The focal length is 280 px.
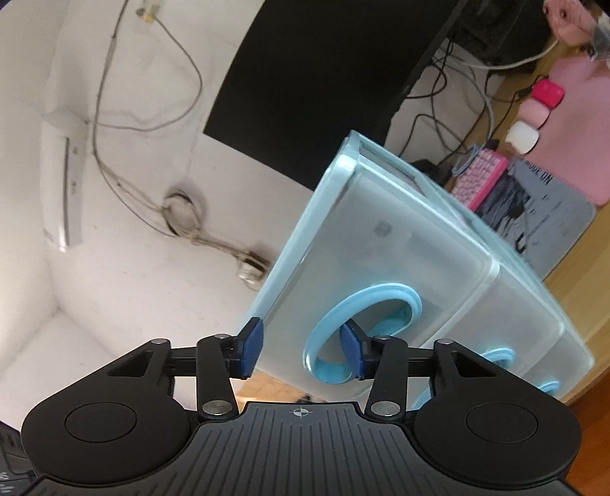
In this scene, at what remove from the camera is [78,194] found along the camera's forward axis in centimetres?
117.0

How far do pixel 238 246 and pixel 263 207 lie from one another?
20.0 centimetres

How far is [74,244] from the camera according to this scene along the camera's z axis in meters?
1.333

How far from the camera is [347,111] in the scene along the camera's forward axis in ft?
1.592

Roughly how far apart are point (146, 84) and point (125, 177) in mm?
421

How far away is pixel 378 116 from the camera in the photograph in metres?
0.478

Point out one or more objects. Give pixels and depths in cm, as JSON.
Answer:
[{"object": "top drawer", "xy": [385, 263], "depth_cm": 11.5}]

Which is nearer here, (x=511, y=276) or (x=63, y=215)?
(x=511, y=276)

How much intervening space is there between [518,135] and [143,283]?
159.7 centimetres

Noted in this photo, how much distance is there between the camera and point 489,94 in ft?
1.824

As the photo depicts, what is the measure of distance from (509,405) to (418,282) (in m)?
0.071

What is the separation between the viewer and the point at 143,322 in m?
1.525

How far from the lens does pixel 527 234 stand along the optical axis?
0.302 metres

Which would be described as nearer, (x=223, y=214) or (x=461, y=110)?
(x=461, y=110)

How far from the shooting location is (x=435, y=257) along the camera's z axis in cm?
10.9

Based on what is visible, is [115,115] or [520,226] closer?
[520,226]

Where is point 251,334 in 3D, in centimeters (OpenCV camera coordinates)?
(-1.8, 2.9, 10.3)

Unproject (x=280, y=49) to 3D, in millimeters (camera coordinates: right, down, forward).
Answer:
(-40, -392, 440)
